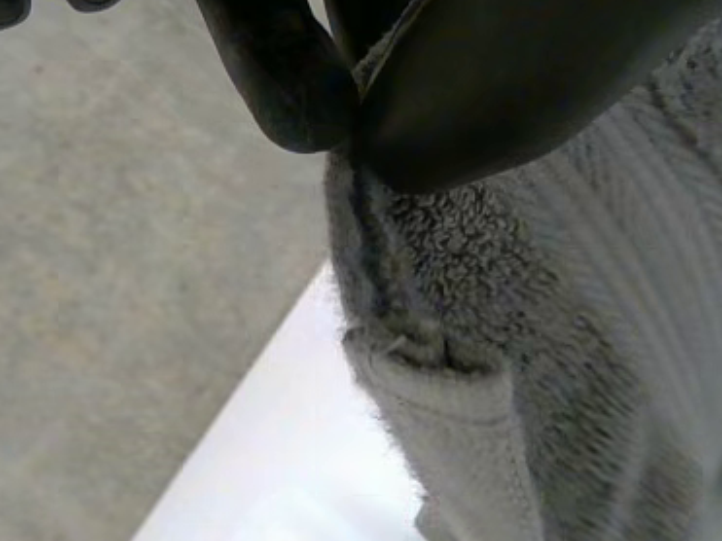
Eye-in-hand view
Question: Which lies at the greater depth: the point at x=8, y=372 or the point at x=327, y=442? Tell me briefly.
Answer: The point at x=8, y=372, it's more distant.

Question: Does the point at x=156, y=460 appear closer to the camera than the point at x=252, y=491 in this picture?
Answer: No.

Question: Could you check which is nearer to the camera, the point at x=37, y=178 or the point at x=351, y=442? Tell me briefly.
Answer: The point at x=351, y=442.

